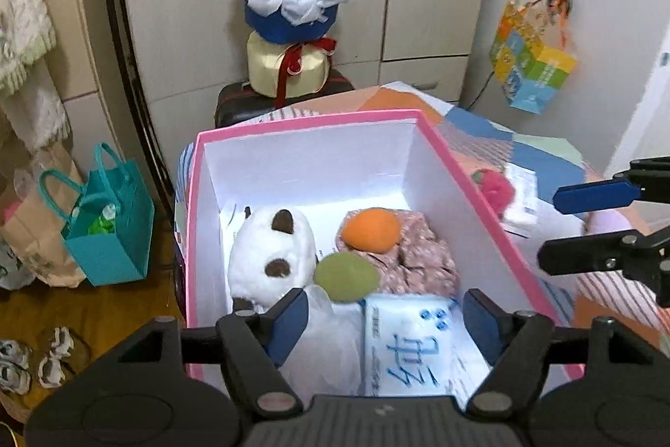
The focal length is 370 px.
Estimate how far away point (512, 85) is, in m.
0.854
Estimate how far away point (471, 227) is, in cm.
27.6
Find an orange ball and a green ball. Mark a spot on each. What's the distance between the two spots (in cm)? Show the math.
Orange ball: at (373, 229), depth ≈ 30.4 cm
Green ball: at (349, 278), depth ≈ 28.0 cm
Offset in the image plane ≈ 4.1 cm
Depth offset = 30.4 − 28.0 = 2.4 cm
Straight-line distance = √(offset in the image plane² + depth offset²) = √(4.1² + 2.4²) = 4.8 cm
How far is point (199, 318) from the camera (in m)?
0.187
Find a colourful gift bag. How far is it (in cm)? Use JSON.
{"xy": [113, 253], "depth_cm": 70.3}
